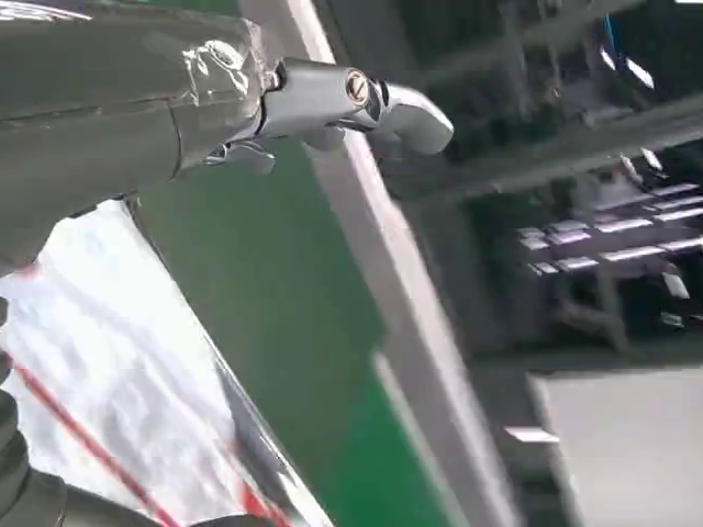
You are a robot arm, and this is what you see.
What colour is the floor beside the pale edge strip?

The floor is green.

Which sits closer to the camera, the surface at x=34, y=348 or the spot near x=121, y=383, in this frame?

That's the surface at x=34, y=348.

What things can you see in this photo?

Robot fingers, a white sheet-like surface with red lines, a floor, a glass wall or window with reflections, and a pale panel.

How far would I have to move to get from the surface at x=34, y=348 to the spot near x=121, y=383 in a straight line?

Looks like 61 millimetres.

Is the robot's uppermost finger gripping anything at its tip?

No, nothing at its tip.

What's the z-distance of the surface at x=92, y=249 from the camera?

It's about 284 millimetres away.

